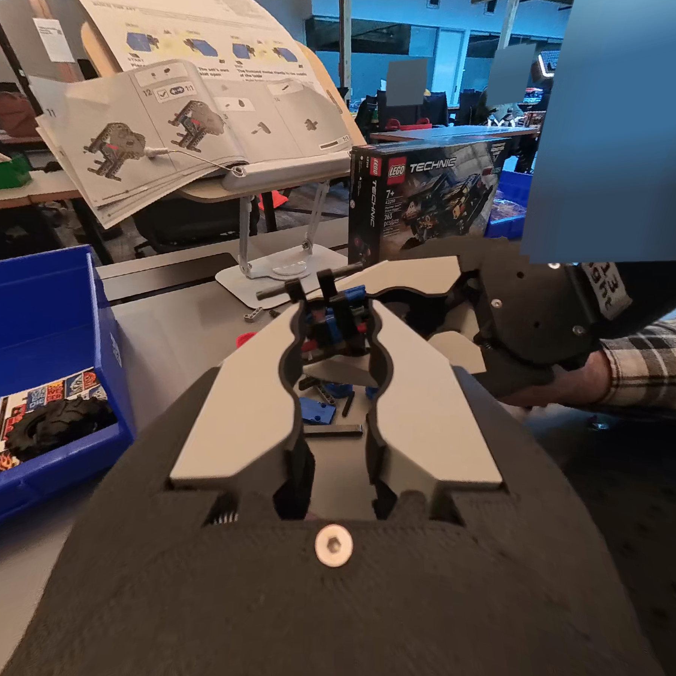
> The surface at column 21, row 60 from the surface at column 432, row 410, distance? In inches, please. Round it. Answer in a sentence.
As the crow flies, the surface at column 21, row 60 to the surface at column 432, row 410 is 279 inches.
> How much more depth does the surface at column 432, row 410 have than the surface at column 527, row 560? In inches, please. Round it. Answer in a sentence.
The surface at column 432, row 410 is more remote from the camera than the surface at column 527, row 560 by 1 inch.
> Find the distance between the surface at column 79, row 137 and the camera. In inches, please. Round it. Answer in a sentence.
From the lens, the surface at column 79, row 137 is about 12 inches away.
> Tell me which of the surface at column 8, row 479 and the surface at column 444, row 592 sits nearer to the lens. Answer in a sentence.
Looking at the surface at column 8, row 479 and the surface at column 444, row 592, what sits nearer the lens is the surface at column 444, row 592.
